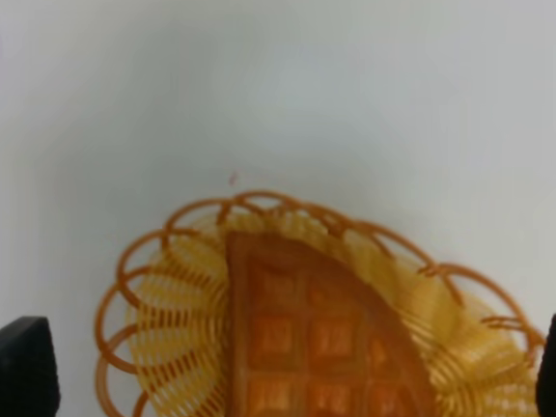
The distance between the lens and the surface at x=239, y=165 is 0.285 m.
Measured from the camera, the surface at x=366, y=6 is 0.288 m away.
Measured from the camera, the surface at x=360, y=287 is 0.231 m away.
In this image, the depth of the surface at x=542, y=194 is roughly 0.260 m.
